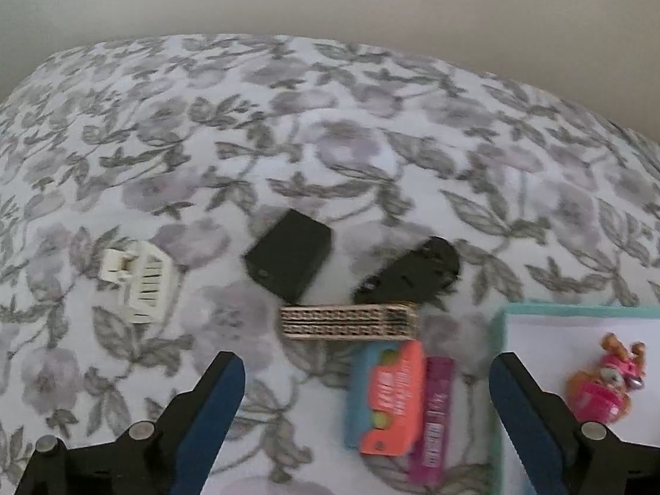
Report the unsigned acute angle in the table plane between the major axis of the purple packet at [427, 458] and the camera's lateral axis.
79°
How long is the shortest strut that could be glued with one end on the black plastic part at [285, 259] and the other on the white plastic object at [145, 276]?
6 cm
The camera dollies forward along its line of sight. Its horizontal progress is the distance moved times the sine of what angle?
31°
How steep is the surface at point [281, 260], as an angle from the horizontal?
5°
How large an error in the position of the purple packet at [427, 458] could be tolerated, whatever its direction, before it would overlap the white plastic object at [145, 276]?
17 cm
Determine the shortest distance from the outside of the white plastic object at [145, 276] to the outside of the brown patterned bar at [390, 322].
8 cm
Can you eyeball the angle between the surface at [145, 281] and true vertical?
12°
